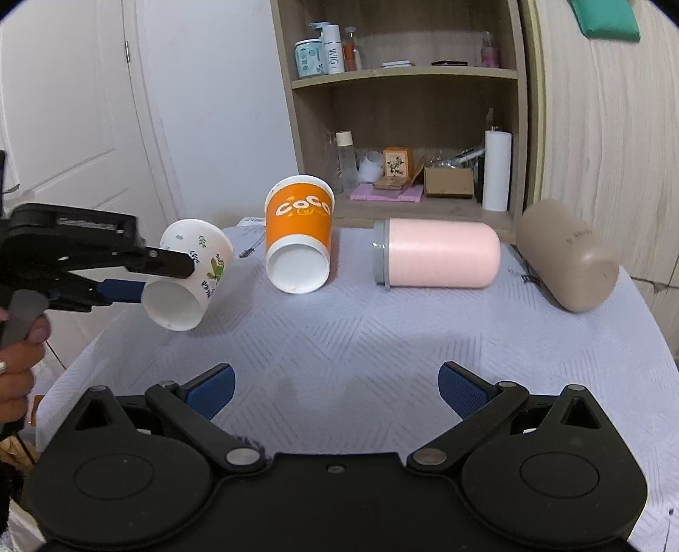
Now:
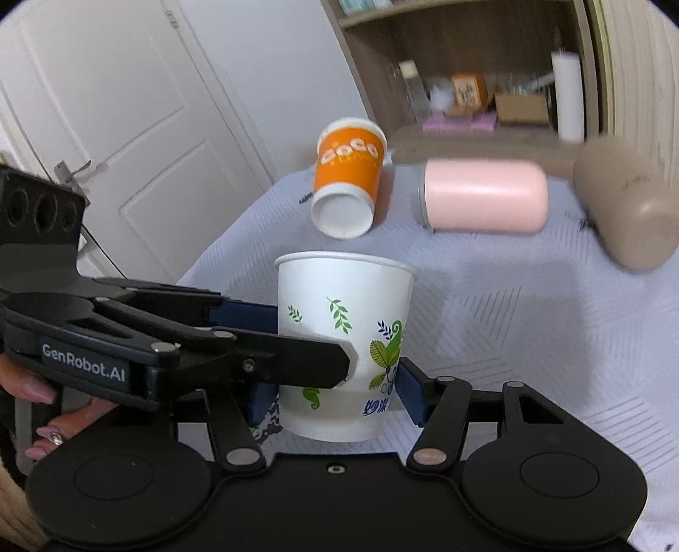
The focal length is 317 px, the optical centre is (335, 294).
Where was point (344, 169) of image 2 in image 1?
[302, 222]
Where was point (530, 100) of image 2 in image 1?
[459, 173]
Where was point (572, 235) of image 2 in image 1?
[517, 288]
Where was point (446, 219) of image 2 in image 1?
[403, 274]
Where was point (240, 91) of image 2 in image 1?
[171, 143]
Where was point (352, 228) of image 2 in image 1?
[305, 283]
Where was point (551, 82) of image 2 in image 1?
[479, 157]
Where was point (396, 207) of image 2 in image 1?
[345, 266]
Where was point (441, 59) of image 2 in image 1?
[374, 132]
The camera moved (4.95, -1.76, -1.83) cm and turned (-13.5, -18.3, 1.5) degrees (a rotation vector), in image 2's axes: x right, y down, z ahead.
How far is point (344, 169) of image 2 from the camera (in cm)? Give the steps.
In image 1: (302, 222)
Lens distortion: too large to triangulate
Depth by eye ≈ 29.1 cm
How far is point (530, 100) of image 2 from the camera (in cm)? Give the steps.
In image 1: (459, 173)
Lens distortion: too large to triangulate
Depth by eye ≈ 48.1 cm
